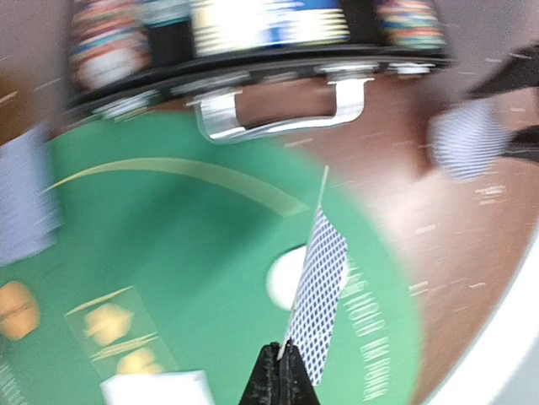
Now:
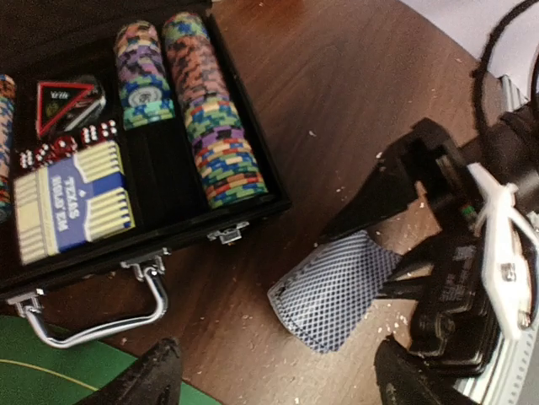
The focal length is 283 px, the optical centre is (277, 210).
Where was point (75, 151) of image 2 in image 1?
out of view
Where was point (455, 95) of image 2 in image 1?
out of view
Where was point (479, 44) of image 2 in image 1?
out of view
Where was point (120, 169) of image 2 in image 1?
out of view
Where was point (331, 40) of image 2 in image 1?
out of view
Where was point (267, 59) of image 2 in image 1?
out of view
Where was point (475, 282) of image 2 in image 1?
out of view
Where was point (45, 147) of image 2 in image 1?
out of view
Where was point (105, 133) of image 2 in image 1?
out of view
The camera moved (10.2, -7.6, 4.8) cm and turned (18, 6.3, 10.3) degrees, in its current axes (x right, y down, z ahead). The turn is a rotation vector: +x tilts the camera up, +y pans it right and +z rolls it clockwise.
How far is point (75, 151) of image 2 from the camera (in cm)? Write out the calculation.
Same point in image 1: out of view, so can't triangulate
Depth ≈ 16.9 cm
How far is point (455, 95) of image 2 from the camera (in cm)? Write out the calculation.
Same point in image 1: out of view, so can't triangulate
Depth ≈ 32.3 cm
